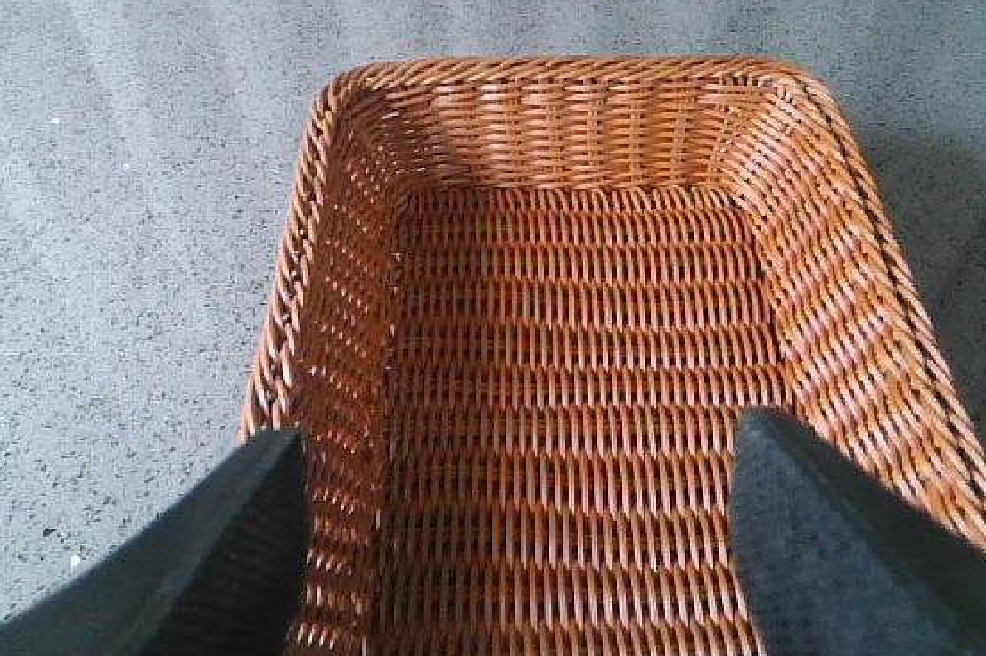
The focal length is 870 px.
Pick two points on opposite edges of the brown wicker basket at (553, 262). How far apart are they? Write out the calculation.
Real size: about 24.2 cm
Edges: (250, 386), (951, 386)
Size in pixels = 951 - 250 = 701 px
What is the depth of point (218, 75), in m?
0.519
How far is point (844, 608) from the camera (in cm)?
8.4
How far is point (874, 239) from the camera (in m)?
0.349
